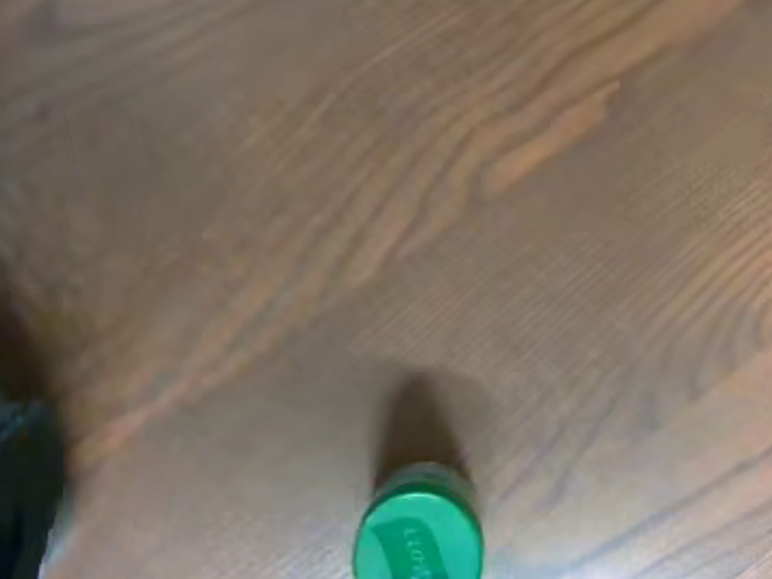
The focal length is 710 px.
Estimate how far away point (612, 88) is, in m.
0.481
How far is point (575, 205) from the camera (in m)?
0.467
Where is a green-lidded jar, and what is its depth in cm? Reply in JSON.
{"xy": [420, 543], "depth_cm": 35.1}
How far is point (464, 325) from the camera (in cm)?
45.2
